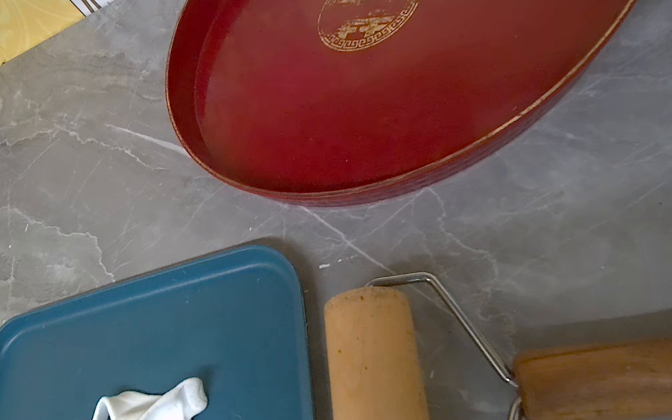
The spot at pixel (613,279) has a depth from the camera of 21.6 cm.
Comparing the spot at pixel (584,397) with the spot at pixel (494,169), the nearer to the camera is the spot at pixel (584,397).
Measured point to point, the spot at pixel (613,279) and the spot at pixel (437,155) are 9.8 cm apart.
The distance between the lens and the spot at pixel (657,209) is 22.5 cm.
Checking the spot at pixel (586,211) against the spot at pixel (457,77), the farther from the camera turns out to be the spot at pixel (457,77).
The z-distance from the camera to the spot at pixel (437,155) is 26.8 cm.
